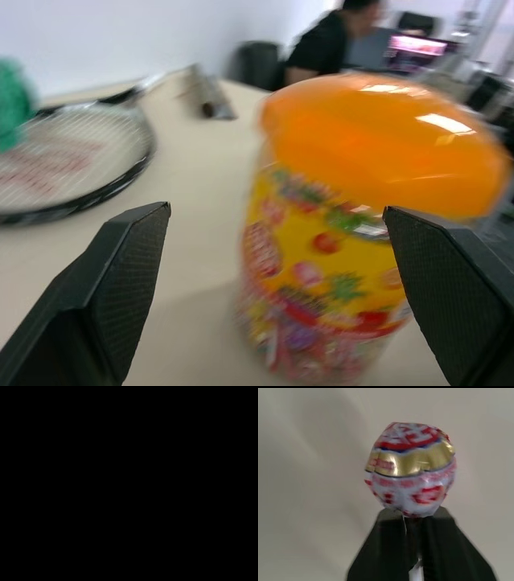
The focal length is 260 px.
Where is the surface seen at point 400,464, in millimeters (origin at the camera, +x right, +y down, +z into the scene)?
(4, -6, 72)

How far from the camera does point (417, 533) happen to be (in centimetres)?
8.1

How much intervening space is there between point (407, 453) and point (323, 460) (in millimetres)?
58

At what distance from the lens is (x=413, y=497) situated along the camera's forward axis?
0.073 metres

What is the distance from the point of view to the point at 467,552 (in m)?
0.067

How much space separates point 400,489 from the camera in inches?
2.85

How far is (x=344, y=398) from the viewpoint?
12.2 cm

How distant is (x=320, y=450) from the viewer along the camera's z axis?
0.121 meters

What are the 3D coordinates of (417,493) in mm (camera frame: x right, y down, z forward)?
(9, 2, 72)

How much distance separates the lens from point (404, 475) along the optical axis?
71 millimetres

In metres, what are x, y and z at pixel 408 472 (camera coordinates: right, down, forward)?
(0.006, -0.003, 0.071)

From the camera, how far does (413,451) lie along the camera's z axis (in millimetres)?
73

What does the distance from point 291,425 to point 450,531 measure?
88 mm

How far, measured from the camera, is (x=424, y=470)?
0.234 feet
